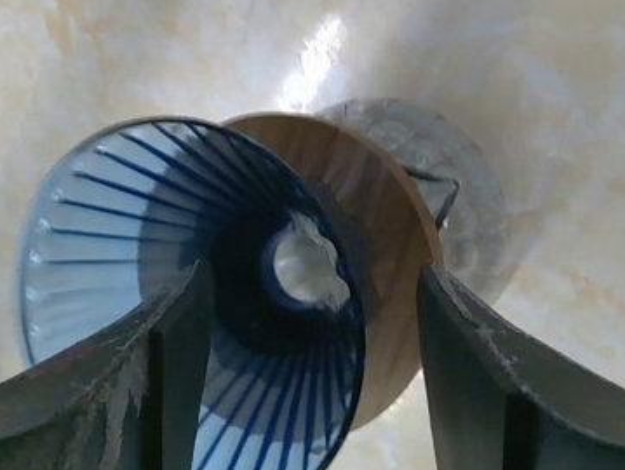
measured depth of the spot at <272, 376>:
20.7 cm
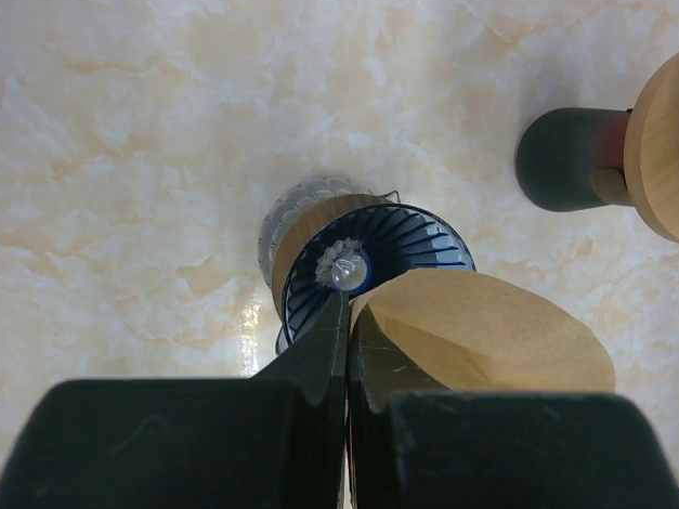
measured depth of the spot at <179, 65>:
30.6 cm
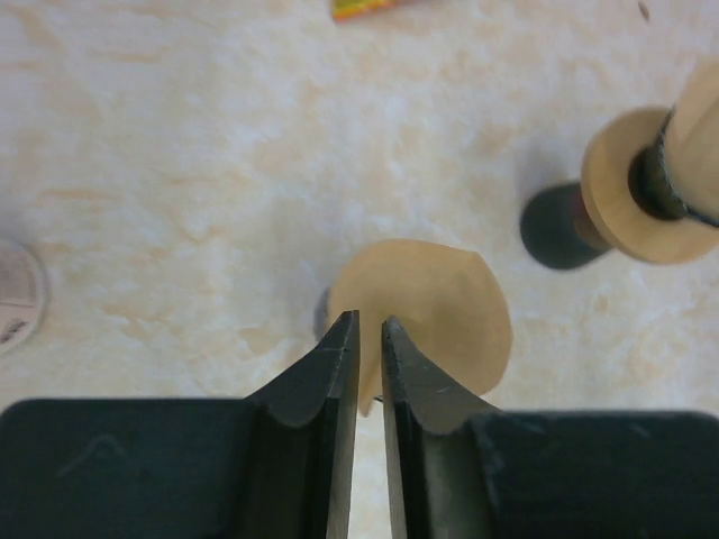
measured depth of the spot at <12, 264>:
35.0 cm
